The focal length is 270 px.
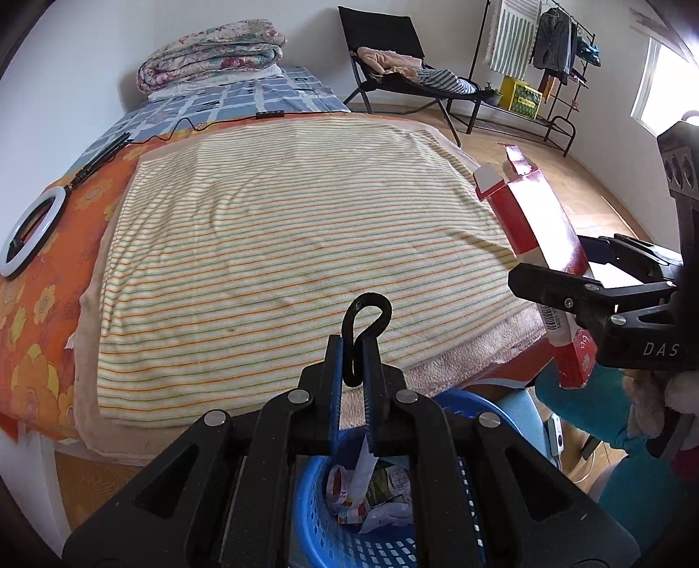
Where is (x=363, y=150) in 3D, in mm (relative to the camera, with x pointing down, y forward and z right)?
(-212, 422, 22)

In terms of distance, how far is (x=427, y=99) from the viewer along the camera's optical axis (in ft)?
5.42

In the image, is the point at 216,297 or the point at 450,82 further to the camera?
the point at 450,82

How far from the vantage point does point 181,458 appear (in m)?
0.05

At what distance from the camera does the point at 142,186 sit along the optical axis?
31.7 centimetres

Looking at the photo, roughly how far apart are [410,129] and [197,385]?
1.958ft

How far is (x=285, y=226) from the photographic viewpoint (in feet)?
0.94

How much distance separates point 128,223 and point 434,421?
1.295 ft

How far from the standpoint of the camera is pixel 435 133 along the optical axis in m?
0.56

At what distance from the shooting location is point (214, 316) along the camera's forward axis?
21.0 cm

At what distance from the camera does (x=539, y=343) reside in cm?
29.1

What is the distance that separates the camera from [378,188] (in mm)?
351

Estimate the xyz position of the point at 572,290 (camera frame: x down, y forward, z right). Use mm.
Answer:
(7, 92, 101)

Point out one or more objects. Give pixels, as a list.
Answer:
- window (659, 94)

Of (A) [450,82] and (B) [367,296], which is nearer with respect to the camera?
(B) [367,296]

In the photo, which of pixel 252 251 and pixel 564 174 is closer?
pixel 252 251

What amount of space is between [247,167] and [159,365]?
294 millimetres

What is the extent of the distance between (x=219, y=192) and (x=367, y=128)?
1.079ft
